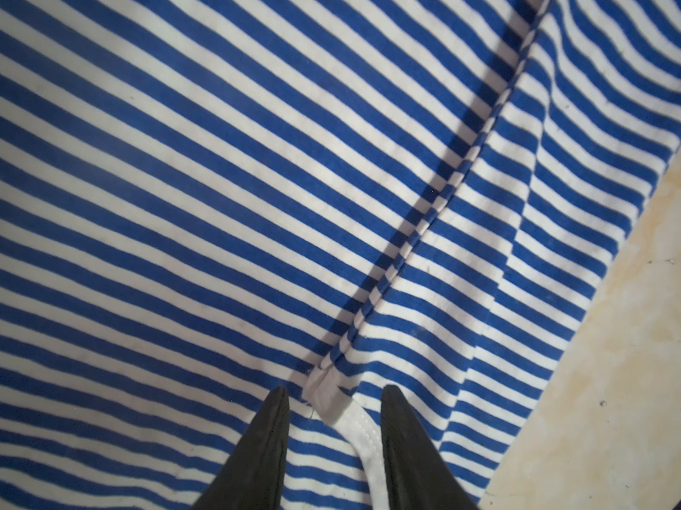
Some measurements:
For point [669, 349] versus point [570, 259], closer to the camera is point [570, 259].
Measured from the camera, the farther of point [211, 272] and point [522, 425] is point [522, 425].
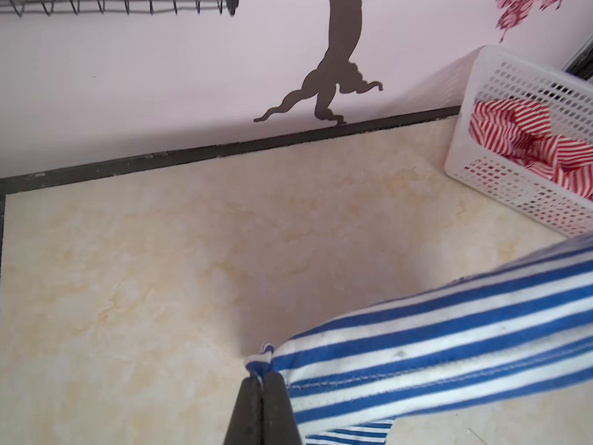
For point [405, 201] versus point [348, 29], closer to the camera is point [348, 29].
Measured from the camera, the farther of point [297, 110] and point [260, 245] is point [297, 110].
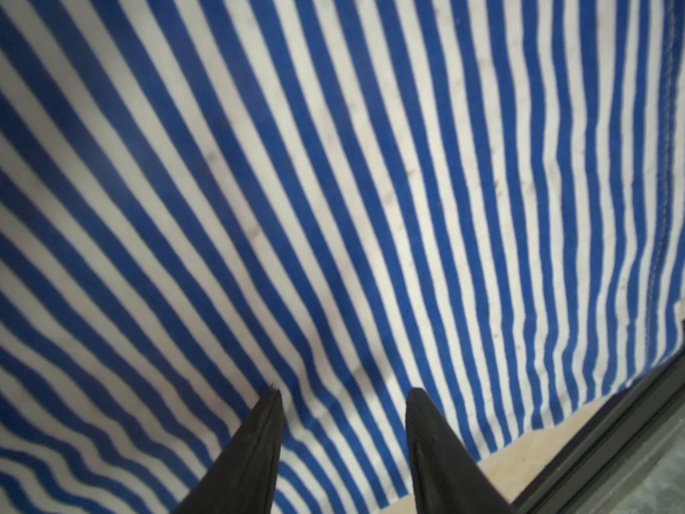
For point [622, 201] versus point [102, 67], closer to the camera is point [102, 67].
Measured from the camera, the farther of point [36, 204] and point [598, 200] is point [598, 200].
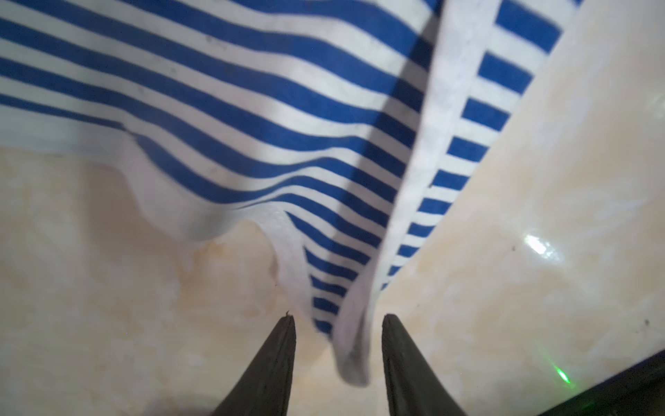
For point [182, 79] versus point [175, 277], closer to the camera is point [182, 79].
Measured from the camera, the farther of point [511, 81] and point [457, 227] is point [457, 227].
